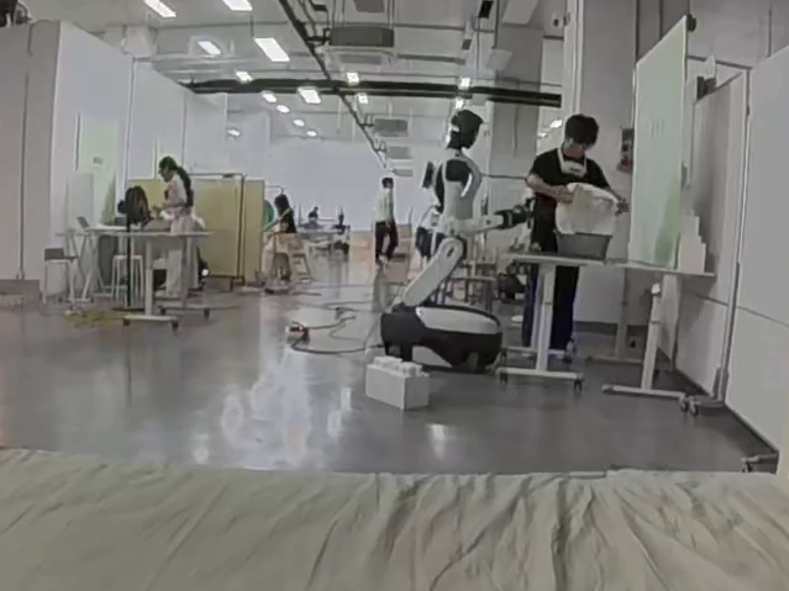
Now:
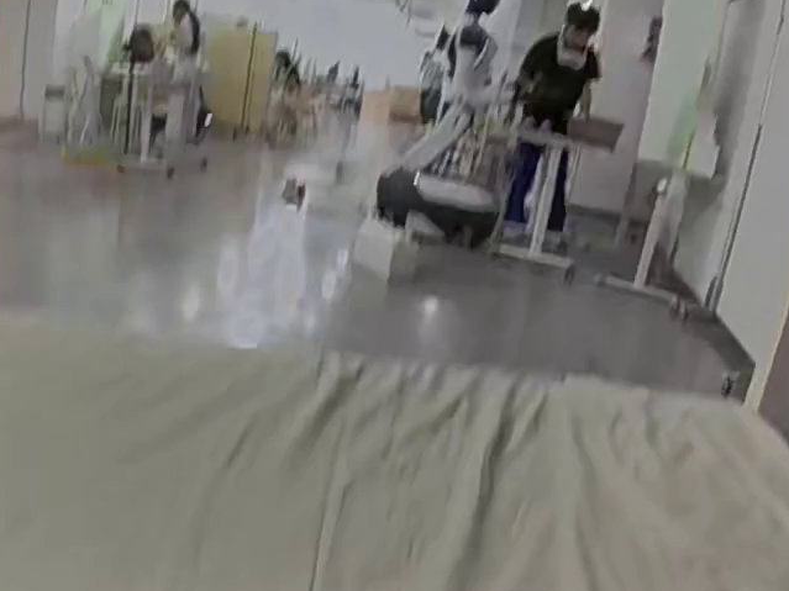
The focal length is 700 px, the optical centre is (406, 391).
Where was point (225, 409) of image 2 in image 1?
[297, 528]
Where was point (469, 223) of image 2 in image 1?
[475, 349]
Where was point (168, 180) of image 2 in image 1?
[173, 333]
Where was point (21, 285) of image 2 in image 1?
[35, 440]
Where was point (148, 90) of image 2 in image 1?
[147, 246]
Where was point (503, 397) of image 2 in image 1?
[555, 495]
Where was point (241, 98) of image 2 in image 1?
[235, 249]
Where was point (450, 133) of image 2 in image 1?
[446, 264]
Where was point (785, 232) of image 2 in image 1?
[786, 311]
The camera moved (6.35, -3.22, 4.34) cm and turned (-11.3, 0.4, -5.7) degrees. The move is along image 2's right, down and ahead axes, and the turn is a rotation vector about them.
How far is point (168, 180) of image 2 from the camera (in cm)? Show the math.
Match in image 1: (173, 333)
Lens distortion: too large to triangulate
Estimated depth ≈ 478.1 cm
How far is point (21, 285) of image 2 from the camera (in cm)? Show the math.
Match in image 1: (35, 440)
Lens distortion: too large to triangulate
Estimated depth ≈ 256.4 cm
